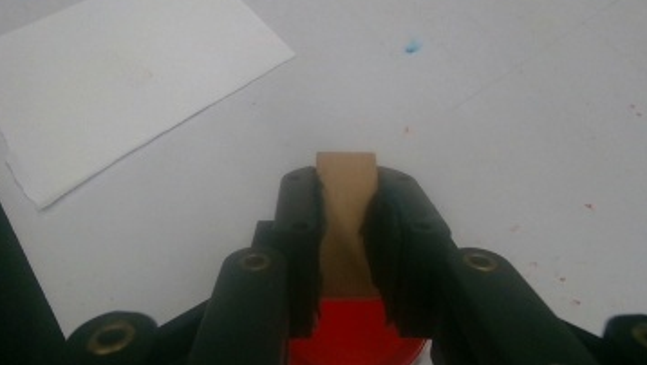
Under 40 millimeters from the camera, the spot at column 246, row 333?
No

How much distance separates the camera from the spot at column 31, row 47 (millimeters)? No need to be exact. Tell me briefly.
About 208 millimeters from the camera.

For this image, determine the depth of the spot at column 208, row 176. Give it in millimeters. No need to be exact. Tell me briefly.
Roughly 187 millimeters.

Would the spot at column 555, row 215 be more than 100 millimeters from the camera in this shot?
Yes

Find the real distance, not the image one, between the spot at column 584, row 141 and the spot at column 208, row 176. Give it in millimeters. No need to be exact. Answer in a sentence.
It's about 206 millimeters.

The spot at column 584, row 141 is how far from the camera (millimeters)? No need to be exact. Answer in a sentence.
The camera is 224 millimeters from the spot at column 584, row 141.

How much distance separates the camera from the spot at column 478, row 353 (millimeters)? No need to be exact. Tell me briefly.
Close to 58 millimeters.

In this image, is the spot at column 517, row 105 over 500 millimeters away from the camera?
No

